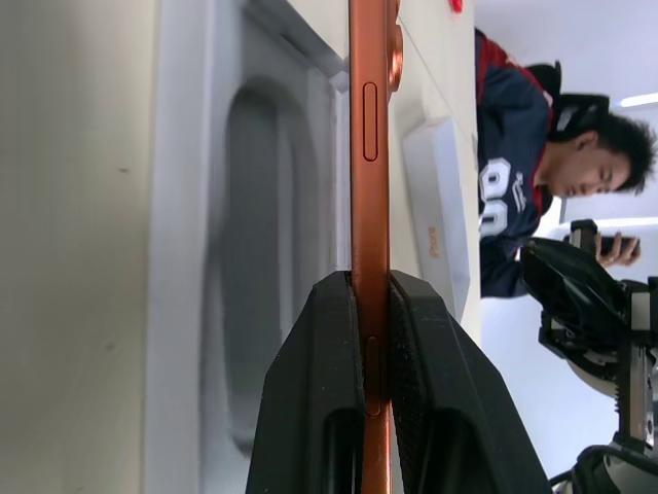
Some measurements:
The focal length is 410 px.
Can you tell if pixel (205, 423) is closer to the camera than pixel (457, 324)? no
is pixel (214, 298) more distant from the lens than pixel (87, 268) yes
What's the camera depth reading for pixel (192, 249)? 12.1 cm
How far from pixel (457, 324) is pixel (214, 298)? 7.8 cm
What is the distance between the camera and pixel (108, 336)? 10.0 cm
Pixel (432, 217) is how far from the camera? 35.3 cm
